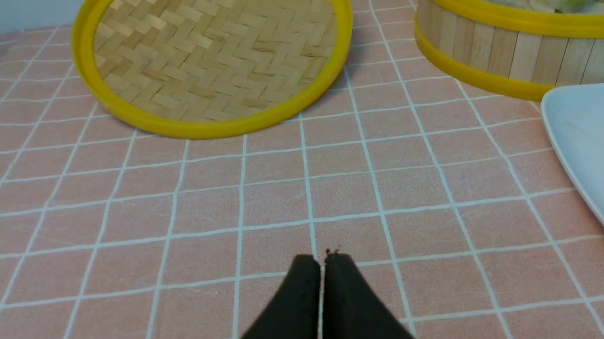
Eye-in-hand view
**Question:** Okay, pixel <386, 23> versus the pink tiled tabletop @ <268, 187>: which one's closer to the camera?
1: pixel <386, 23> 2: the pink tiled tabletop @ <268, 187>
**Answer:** 2

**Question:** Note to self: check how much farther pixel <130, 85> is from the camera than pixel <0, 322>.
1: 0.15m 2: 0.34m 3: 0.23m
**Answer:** 1

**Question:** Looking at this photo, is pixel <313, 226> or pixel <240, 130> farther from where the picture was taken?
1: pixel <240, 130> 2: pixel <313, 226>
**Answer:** 1

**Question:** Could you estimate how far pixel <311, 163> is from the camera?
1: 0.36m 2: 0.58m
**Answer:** 1

